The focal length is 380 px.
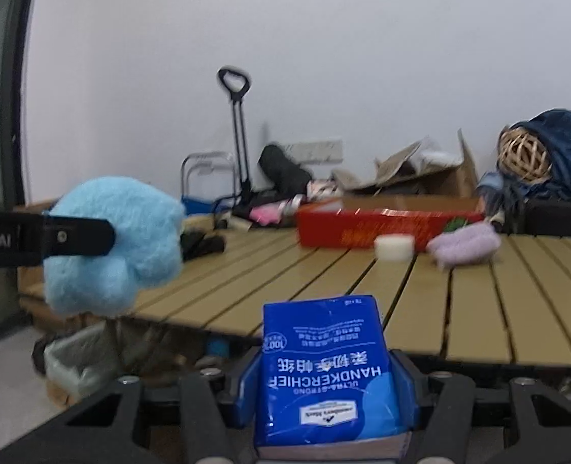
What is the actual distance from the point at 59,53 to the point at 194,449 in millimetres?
2463

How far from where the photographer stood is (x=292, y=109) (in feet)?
4.883

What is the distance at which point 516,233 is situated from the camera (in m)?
0.700

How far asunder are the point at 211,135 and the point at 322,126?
51.9 cm

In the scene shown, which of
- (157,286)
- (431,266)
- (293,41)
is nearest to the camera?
(157,286)

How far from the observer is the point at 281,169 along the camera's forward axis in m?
1.414

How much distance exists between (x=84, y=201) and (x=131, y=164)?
1874mm

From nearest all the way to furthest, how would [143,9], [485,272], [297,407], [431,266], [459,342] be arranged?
1. [297,407]
2. [459,342]
3. [485,272]
4. [431,266]
5. [143,9]

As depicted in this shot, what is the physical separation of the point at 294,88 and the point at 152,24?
3.060 ft

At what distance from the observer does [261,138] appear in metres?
1.567

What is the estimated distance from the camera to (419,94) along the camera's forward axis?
1.268 meters

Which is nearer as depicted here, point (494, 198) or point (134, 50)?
point (494, 198)

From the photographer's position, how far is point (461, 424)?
6.4 cm

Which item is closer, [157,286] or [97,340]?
[157,286]

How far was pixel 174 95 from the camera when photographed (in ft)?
5.589

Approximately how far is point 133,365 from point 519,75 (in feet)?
4.814

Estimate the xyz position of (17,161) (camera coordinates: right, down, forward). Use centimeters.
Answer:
(-149.0, -42.3, 167.5)

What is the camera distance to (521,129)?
1027mm

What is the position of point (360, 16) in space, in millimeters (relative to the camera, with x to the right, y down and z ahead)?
(267, -858, 1296)

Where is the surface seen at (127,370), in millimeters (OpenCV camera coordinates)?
(-304, 251, 634)

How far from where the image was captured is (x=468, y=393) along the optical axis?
0.079 m

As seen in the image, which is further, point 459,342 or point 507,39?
point 507,39

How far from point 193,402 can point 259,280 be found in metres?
0.452
